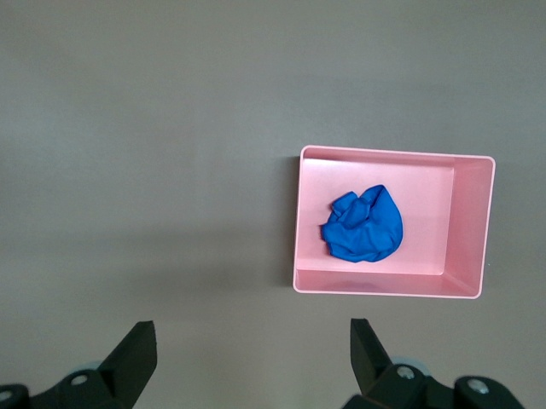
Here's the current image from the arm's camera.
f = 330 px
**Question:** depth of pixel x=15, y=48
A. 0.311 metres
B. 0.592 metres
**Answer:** B.

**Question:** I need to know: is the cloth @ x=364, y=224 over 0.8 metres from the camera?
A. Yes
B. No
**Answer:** B.

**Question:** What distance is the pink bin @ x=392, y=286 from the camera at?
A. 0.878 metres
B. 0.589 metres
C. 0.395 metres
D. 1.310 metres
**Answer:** B.

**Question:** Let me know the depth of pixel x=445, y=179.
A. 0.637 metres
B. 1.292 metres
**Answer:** A.

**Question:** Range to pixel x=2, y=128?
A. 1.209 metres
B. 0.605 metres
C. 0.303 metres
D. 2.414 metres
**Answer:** B.

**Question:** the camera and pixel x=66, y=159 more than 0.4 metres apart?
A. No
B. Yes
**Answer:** B.

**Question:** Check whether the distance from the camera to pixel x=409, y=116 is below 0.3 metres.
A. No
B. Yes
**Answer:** A.

